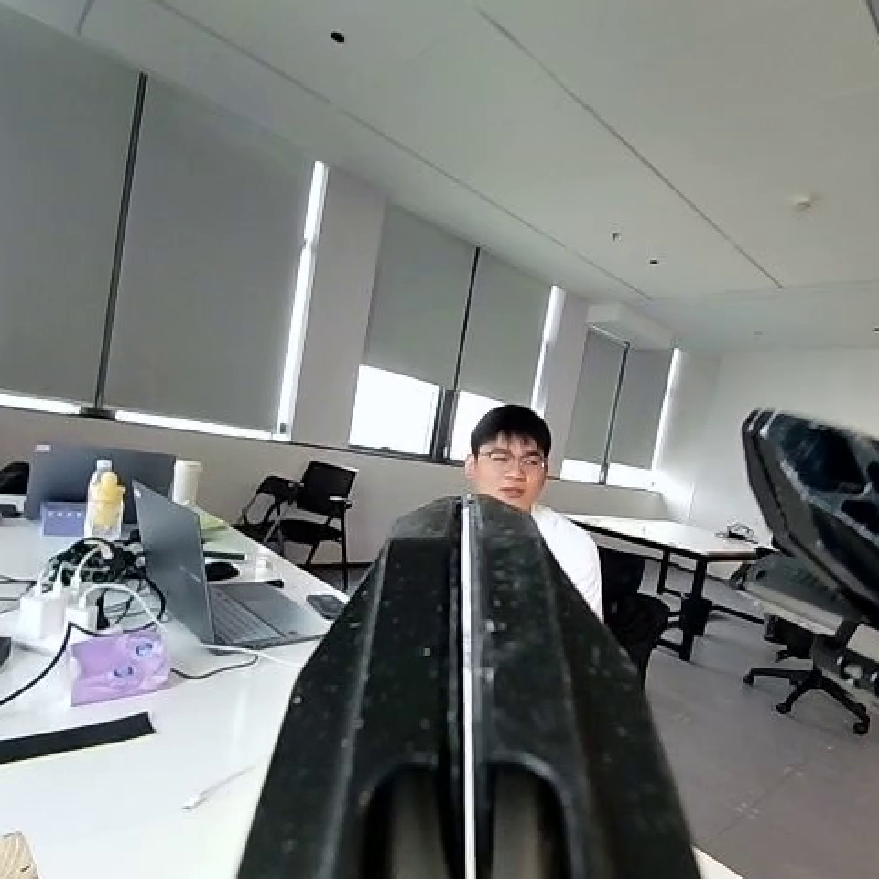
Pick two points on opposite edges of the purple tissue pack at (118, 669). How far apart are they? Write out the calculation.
Real span ≈ 8.4 cm
Edges: (113, 634), (123, 697)
Span in pixels = √((123 - 113)² + (697 - 634)²) = 64 px
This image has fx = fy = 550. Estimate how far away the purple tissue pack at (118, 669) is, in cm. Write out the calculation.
Distance = focal length × real span / span in pixels = 550 × 8.4 / 64 = 72.2 cm
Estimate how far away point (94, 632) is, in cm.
81.3
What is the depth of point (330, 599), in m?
1.259
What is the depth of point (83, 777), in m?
0.581
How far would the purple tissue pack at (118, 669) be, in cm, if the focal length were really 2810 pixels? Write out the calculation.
Distance = focal length × real span / span in pixels = 2810 × 8.4 / 64 = 368.8 cm
